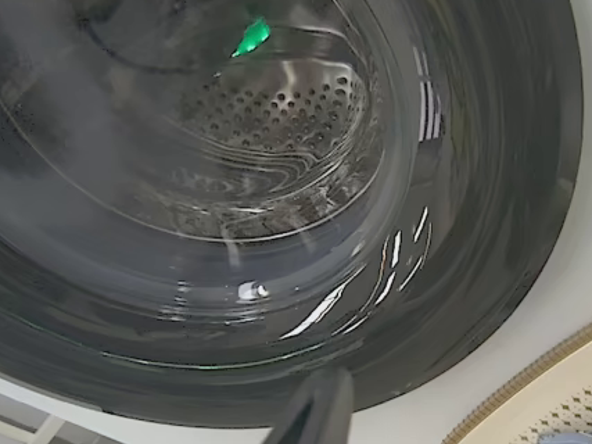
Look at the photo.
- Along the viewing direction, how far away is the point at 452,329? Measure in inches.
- 18 inches.
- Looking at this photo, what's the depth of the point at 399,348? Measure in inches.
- 19 inches.
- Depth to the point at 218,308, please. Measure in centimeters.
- 53 centimeters.
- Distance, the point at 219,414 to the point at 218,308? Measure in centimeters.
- 8 centimeters.
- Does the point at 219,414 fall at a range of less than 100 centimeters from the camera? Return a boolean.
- True
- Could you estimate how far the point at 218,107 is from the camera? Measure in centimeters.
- 49 centimeters.
